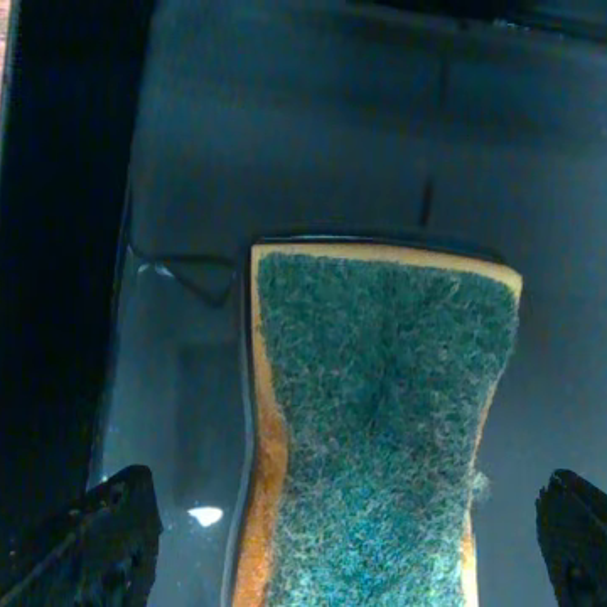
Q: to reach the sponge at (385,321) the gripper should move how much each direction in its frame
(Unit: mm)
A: Right 8 mm / up 23 mm / forward 22 mm.
